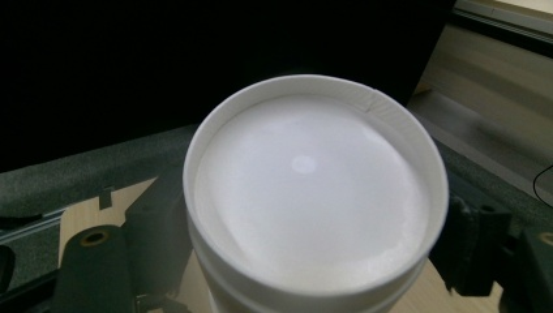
Along the camera's viewing axis, point (121, 183) is 144.1 cm out.
Ranking point (189, 290) and point (204, 149) by depth, the farther comes out as point (189, 290).
The distance from the camera to point (243, 227) is 7.4 cm.
The range from the camera to point (326, 210) is 7.7 cm.
